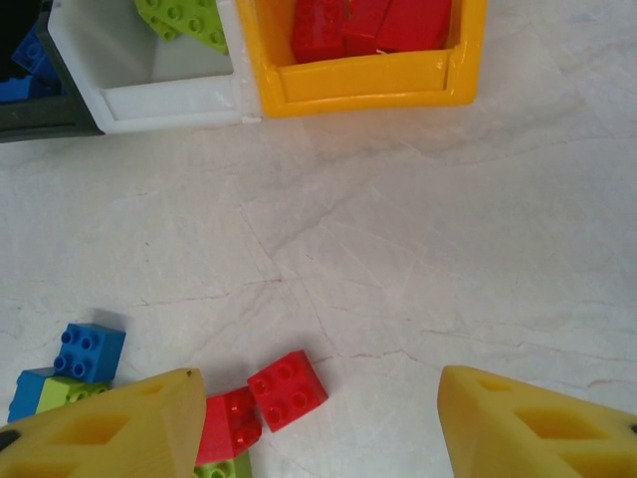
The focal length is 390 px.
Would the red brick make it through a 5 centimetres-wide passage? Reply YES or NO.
YES
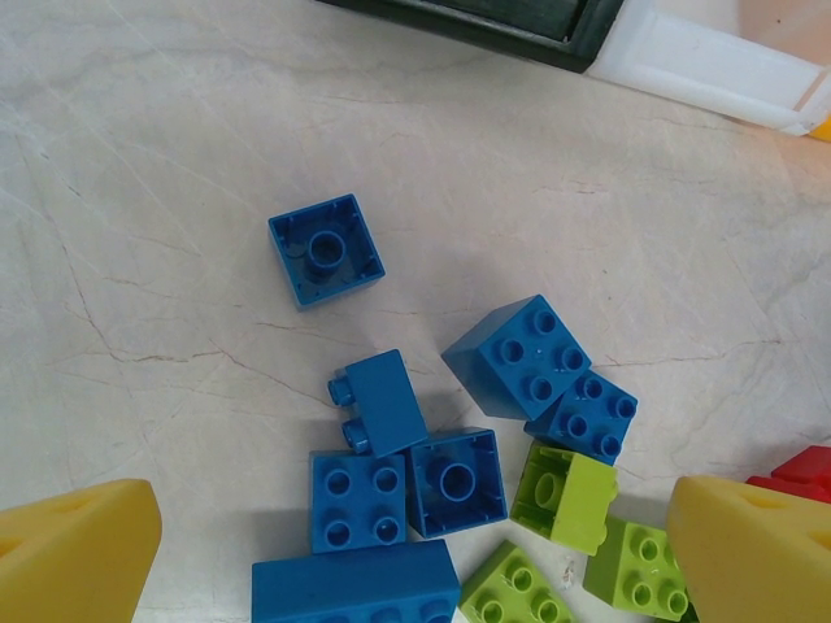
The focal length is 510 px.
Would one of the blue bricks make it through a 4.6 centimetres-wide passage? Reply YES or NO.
YES
